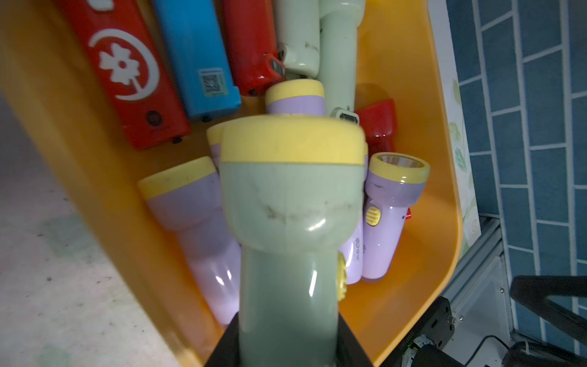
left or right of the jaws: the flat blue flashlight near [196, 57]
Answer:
left
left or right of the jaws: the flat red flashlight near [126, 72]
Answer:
left
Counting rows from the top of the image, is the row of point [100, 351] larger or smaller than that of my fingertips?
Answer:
larger
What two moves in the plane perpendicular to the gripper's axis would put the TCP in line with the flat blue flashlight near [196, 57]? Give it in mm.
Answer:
55 mm to the left, 102 mm up
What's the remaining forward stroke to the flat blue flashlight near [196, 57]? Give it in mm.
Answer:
85 mm
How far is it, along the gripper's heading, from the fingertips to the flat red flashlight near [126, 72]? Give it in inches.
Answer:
2.6 in
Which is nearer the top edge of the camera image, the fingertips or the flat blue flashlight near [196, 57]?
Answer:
the flat blue flashlight near [196, 57]
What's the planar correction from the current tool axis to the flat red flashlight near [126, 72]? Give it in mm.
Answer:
88 mm to the left, 94 mm up
